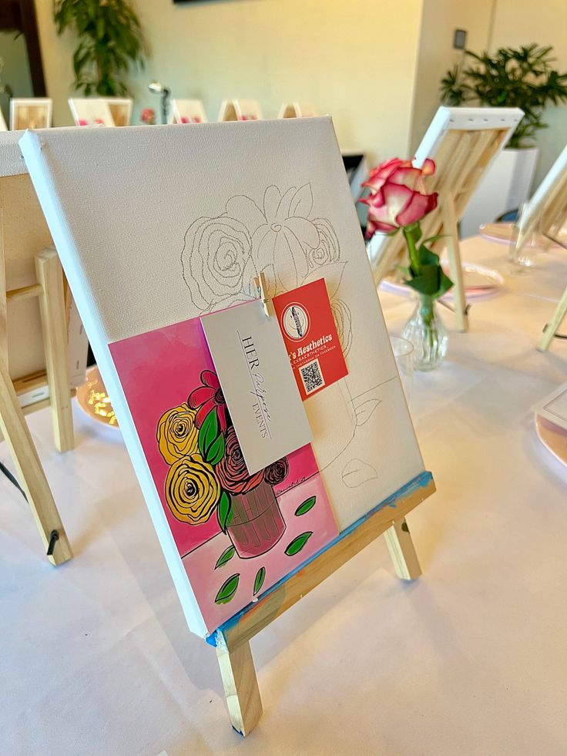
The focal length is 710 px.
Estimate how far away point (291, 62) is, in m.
3.500
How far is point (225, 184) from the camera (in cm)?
58.1
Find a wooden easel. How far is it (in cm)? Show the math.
Location: (307, 581)
Endpoints: (230, 720), (423, 473)
Apparent span = √((423 - 230)² + (720 - 473)²) = 313 px
True span ≈ 26.6 cm
Distance from the camera = focal length · true span / apparent span = 710 · 26.6 / 313 = 60.3 cm
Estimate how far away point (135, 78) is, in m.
4.392
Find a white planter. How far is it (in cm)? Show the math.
Location: (501, 189)
Endpoints: (461, 236), (535, 147)
Apparent span = √((535 - 461)² + (236 - 147)²) = 116 px
True span ≈ 57.2 cm
Distance from the camera = focal length · true span / apparent span = 710 · 57.2 / 116 = 350.1 cm
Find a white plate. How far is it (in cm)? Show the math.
Location: (471, 277)
Endpoints: (380, 286), (503, 280)
Apparent span = √((503 - 380)² + (286 - 280)²) = 123 px
True span ≈ 26.2 cm
Distance from the camera = focal length · true span / apparent span = 710 · 26.2 / 123 = 151.2 cm
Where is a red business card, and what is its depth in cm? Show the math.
Location: (310, 337)
Endpoints: (301, 286), (321, 388)
Apparent span = √((321 - 301)² + (388 - 286)²) = 104 px
True span ≈ 9.2 cm
Distance from the camera = focal length · true span / apparent span = 710 · 9.2 / 104 = 62.8 cm
